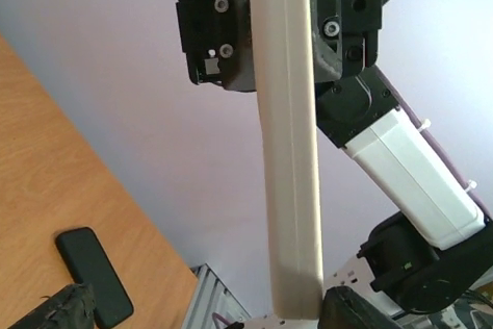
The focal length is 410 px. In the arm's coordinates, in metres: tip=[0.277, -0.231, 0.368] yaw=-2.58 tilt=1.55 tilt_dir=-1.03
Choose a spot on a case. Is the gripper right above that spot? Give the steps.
Case: pixel (293, 146)
Spot straight below the gripper: (206, 307)
Offset right in the picture ≈ -0.014 m (measured in the arm's xy plane; from this camera angle, the point appears right of the landing spot)
Offset up in the picture ≈ 0.016 m
Picture right, in the arm's axes = (cos(yaw), sin(yaw)) = (cos(-2.58), sin(-2.58)) = (-0.846, -0.533)
Picture up, in the arm's axes = (-sin(yaw), cos(yaw)) = (0.533, -0.846)
Move = offset right * picture right + offset up * picture up = -0.014 * (-0.846, -0.533) + 0.016 * (0.533, -0.846) = (0.020, -0.006) m
New position = tip + move = (0.277, -0.231) + (0.020, -0.006) = (0.297, -0.237) m
Distance to move = sqrt(0.020^2 + (-0.006)^2) = 0.021 m
Lined up (within 0.02 m)? 0.021 >= 0.02, so no
